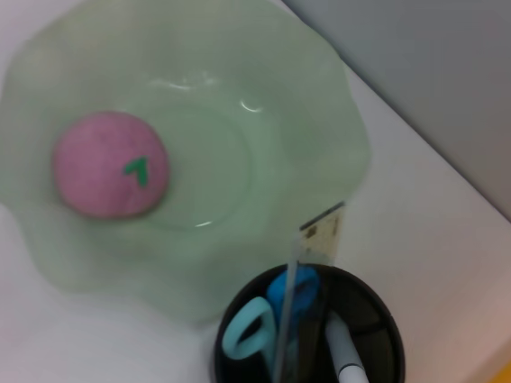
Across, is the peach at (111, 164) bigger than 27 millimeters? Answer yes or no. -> yes
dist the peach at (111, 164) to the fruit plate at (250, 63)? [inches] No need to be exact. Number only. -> 5
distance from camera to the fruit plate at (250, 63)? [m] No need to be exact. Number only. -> 0.37
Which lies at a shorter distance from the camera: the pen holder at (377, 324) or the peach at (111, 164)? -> pen holder
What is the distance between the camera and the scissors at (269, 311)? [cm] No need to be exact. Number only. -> 23
